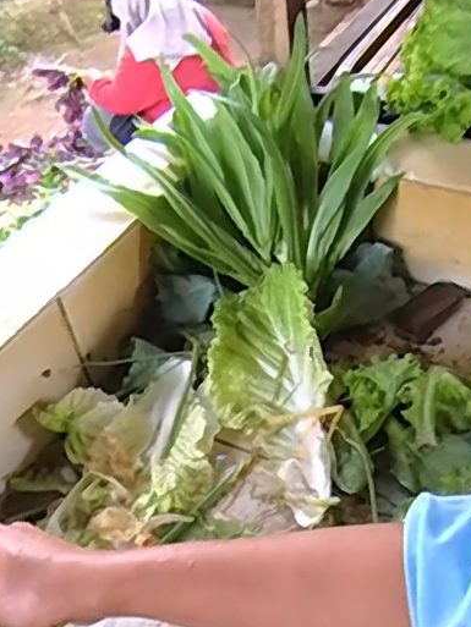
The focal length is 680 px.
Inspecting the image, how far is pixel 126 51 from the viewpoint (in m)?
2.065

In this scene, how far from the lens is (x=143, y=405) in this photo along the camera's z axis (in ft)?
2.257

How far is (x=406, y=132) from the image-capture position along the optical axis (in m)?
0.755

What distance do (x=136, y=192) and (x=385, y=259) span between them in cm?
28.6

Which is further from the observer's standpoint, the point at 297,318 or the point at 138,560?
the point at 297,318

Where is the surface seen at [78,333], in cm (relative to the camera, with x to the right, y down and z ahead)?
(-15.5, 2.1, 69.7)

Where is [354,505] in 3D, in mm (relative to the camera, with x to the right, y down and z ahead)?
(107, 173, 601)

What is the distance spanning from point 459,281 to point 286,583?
19.66 inches

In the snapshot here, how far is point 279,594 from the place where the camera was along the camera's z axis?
1.238 ft

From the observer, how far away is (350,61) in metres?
0.910

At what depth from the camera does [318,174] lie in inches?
29.74

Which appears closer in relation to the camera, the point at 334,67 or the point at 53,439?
the point at 53,439

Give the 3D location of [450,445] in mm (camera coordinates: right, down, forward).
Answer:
(200, 123, 615)

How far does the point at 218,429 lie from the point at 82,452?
13.1 cm

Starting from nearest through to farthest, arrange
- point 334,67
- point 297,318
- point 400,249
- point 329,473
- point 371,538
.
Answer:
point 371,538, point 329,473, point 297,318, point 400,249, point 334,67

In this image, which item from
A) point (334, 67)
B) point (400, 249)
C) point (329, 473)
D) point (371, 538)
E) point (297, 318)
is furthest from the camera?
point (334, 67)

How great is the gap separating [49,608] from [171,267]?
45.1cm

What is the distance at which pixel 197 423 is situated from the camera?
2.180 feet

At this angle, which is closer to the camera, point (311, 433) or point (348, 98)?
point (311, 433)

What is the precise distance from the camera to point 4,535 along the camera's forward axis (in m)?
0.414

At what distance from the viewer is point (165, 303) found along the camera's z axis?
0.763 meters

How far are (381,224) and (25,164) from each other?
77.05 inches

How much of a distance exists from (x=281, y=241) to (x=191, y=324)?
140mm
